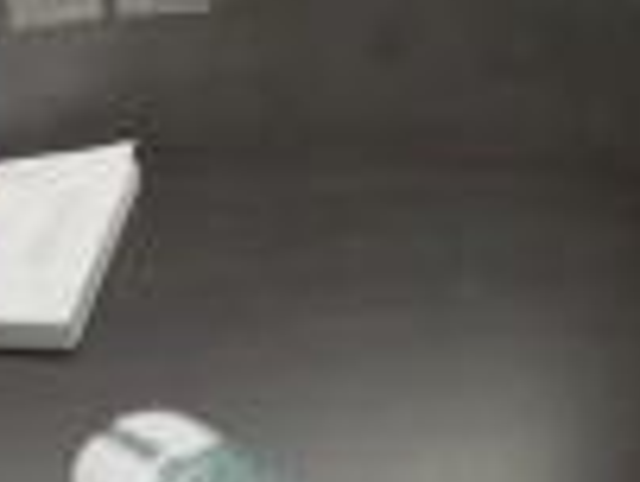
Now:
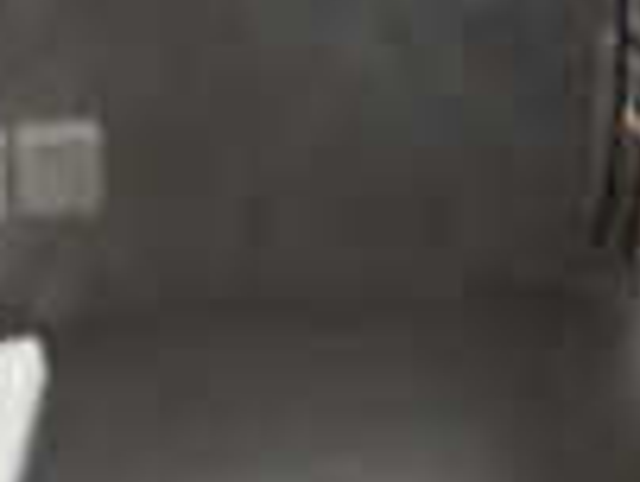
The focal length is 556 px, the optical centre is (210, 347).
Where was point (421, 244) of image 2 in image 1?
[557, 101]
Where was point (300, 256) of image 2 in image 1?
[431, 90]
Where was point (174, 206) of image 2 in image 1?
[292, 16]
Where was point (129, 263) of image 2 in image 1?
[240, 75]
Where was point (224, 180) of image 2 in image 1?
out of view
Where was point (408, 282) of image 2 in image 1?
[542, 140]
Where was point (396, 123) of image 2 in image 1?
out of view
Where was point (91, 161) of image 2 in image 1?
out of view
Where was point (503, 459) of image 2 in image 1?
out of view
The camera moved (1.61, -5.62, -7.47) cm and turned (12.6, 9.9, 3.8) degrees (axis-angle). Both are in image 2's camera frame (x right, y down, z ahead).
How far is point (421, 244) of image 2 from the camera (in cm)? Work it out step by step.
Same point in image 1: (557, 101)
Lens distortion: too large to triangulate
Depth by eye ≈ 76.2 cm
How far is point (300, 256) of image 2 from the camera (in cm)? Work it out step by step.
Same point in image 1: (431, 90)
Lens distortion: too large to triangulate
Depth by eye ≈ 69.9 cm
